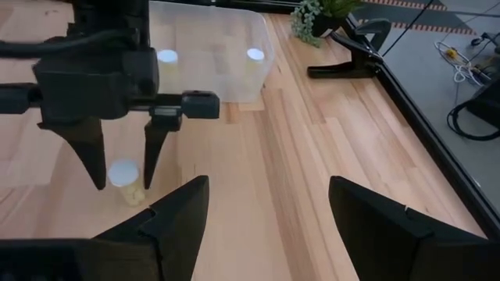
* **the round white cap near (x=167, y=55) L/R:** left
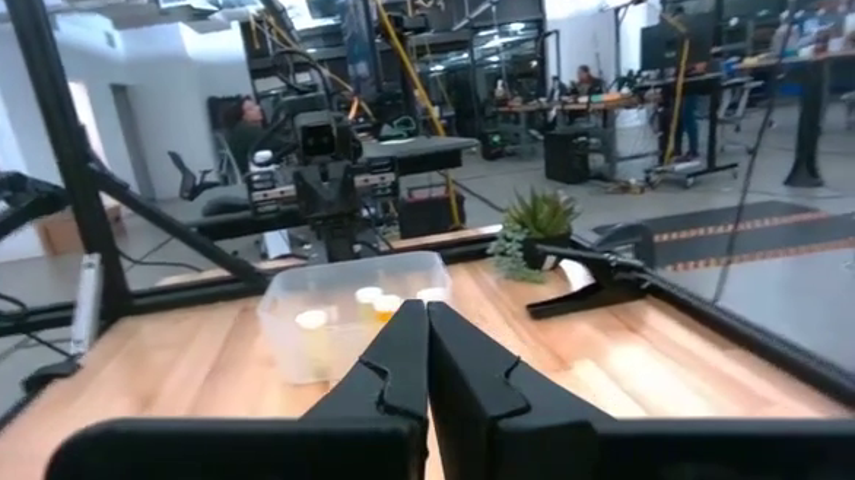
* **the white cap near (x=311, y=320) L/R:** left
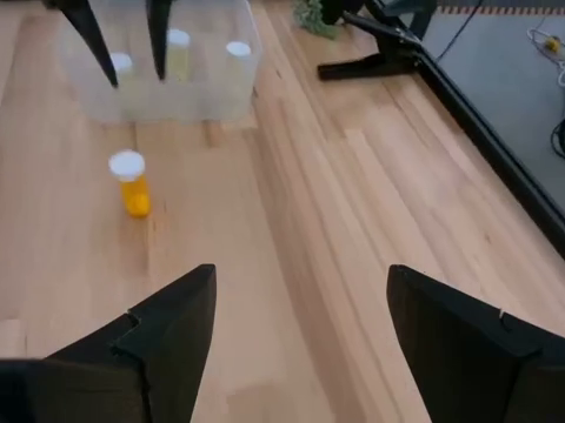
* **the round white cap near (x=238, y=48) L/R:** left
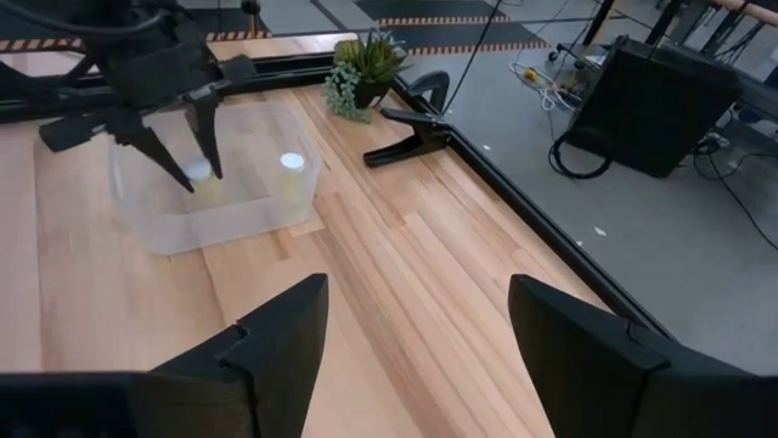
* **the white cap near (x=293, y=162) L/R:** left
